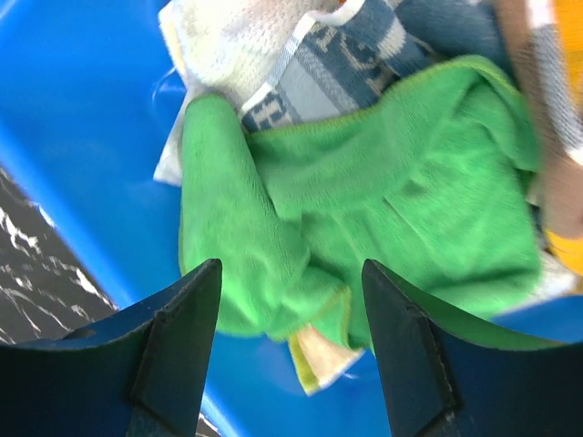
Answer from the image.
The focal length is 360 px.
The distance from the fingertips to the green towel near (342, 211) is 2.4in.
